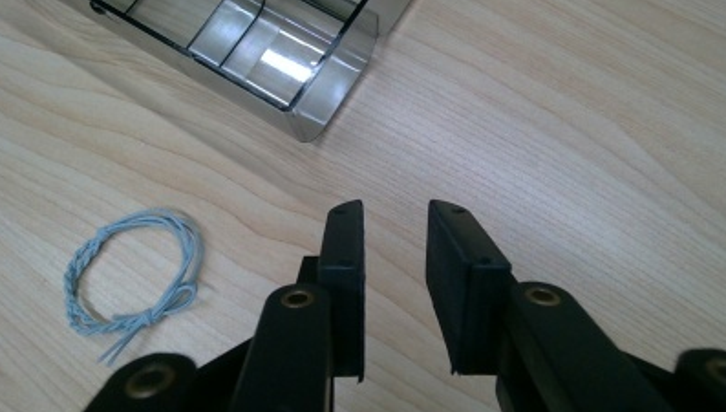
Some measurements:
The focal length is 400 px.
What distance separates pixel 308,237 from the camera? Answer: Pixel 308,237 sits about 17.3 centimetres away.
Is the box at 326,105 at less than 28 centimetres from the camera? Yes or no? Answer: Yes
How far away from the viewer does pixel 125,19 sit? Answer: 14.9 centimetres, roughly.
